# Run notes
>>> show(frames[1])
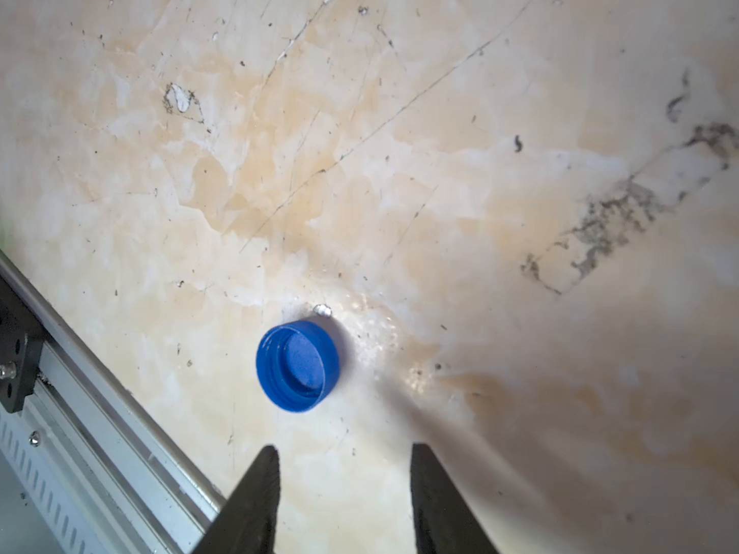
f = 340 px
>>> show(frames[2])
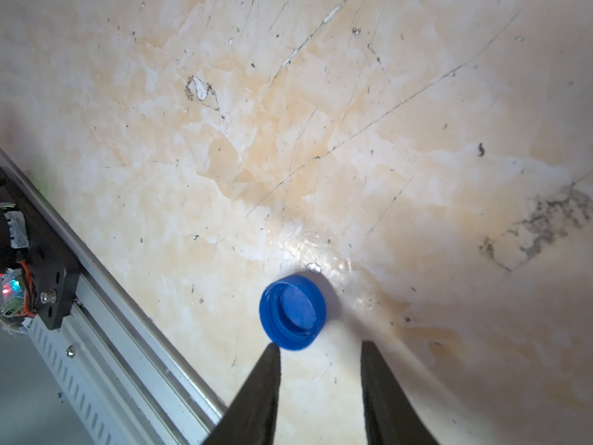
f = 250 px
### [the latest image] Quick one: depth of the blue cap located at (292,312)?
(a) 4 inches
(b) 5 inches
b

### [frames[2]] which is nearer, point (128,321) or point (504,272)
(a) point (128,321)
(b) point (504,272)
b

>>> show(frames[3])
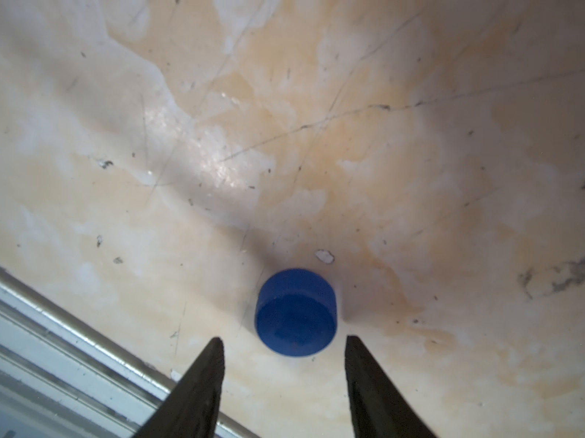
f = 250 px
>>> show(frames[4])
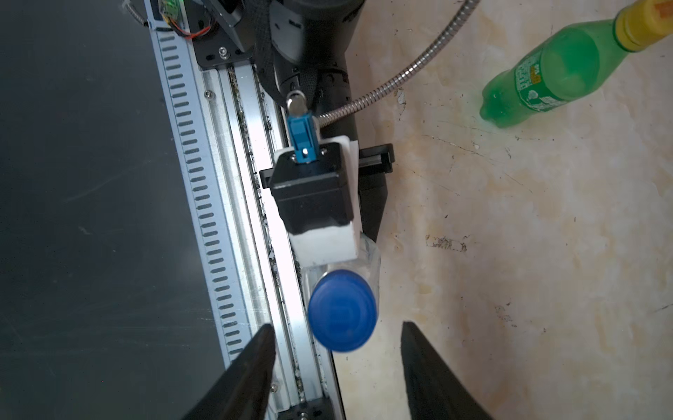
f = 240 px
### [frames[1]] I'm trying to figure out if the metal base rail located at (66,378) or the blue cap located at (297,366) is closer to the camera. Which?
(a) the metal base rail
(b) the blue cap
b

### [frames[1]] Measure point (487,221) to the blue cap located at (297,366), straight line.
4 inches

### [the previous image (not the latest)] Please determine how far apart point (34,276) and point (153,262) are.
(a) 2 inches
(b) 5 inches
a

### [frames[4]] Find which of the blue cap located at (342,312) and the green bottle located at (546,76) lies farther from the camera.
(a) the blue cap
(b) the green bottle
b

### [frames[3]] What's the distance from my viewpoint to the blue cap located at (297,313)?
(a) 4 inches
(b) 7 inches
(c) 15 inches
a

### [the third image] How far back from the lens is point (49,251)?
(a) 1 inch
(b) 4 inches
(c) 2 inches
b

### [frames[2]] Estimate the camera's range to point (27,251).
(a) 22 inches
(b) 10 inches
b

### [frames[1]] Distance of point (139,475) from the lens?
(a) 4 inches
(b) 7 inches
b

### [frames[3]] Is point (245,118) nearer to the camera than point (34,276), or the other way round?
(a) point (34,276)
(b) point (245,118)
b

